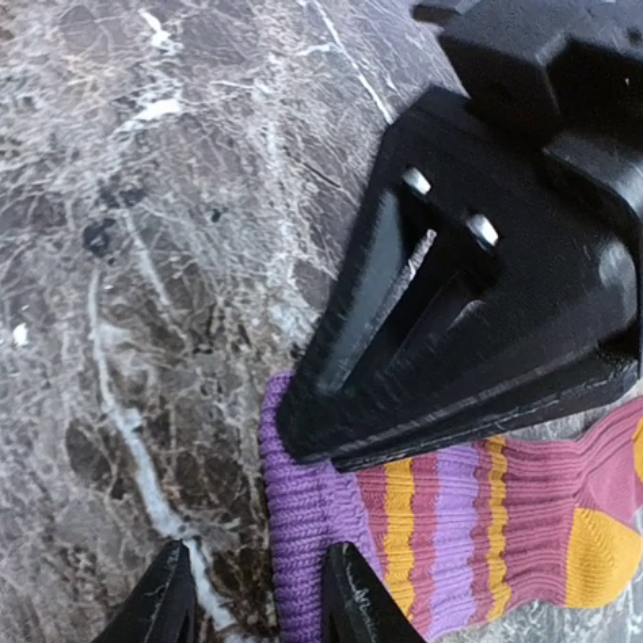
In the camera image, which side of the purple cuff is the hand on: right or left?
Left.
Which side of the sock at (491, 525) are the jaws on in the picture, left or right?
Left.
